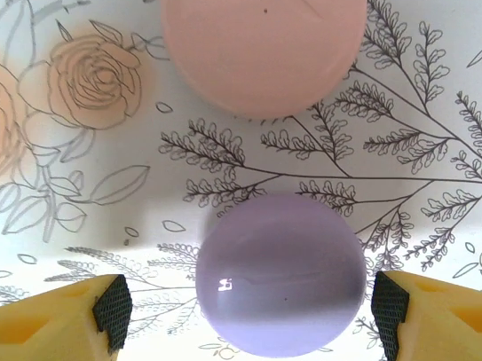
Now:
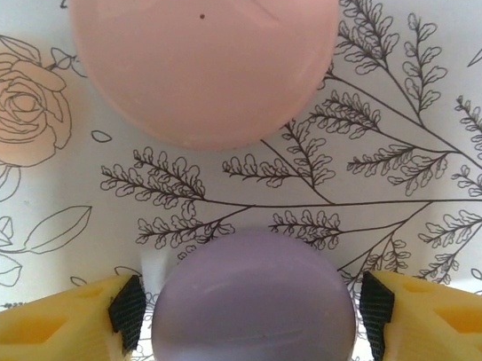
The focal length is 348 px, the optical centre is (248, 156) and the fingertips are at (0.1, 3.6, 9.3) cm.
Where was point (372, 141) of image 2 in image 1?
[385, 125]
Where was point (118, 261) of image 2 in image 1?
[167, 215]
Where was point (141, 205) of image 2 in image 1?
[191, 168]
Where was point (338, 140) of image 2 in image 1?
[357, 122]
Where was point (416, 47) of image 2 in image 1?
[425, 49]
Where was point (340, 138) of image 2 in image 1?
[359, 121]
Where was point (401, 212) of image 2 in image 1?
[407, 188]
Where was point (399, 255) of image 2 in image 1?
[404, 225]
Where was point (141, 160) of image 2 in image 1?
[194, 129]
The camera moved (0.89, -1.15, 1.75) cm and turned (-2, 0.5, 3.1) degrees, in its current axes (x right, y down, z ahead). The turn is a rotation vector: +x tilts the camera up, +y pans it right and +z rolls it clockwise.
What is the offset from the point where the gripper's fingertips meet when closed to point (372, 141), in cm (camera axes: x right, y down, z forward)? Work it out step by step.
In image 1: (385, 125)
Lens distortion: small
Corrected for the turn = (385, 125) rotated by (2, -0.5, -3.1) degrees = (380, 106)
Parallax in y = 106 - 141 = -35 px
Pixels from centre = 106 - 156 = -50 px
Depth = (focal length * move down - pixels from centre * move ahead) / parallax = (348 * (-1.15) - (-50) * 1.75) / (-35) = (-400.2 - (-87.5)) / (-35) = -312.7 / (-35) = 8.9 cm
Right of the camera = (x - centre x) * depth / focal length = (372 - 248) * 8.9 / 348 = 3.2 cm
Down from the camera = (y - centre y) * depth / focal length = (141 - 156) * 8.9 / 348 = -0.4 cm
Offset = (right, down, depth) - fingertips = (3.2, -0.4, 8.9) - (0.1, 3.6, 9.3) = (3.1, -4.0, -0.4) cm
Between the fingers? no
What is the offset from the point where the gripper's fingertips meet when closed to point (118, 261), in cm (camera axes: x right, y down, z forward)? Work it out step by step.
In image 1: (167, 215)
Lens distortion: small
Corrected for the turn = (167, 215) rotated by (2, -0.5, -3.1) degrees = (167, 207)
Parallax in y = 207 - 261 = -54 px
Pixels from centre = 207 - 156 = 51 px
Depth = (focal length * move down - pixels from centre * move ahead) / parallax = (348 * (-1.15) - 51 * 1.75) / (-54) = (-400.2 - 89.25) / (-54) = -489.45 / (-54) = 9.1 cm
Right of the camera = (x - centre x) * depth / focal length = (118 - 248) * 9.1 / 348 = -3.4 cm
Down from the camera = (y - centre y) * depth / focal length = (261 - 156) * 9.1 / 348 = 2.7 cm
Offset = (right, down, depth) - fingertips = (-3.4, 2.7, 9.1) - (0.1, 3.6, 9.3) = (-3.5, -0.9, -0.2) cm
Between the fingers? maybe
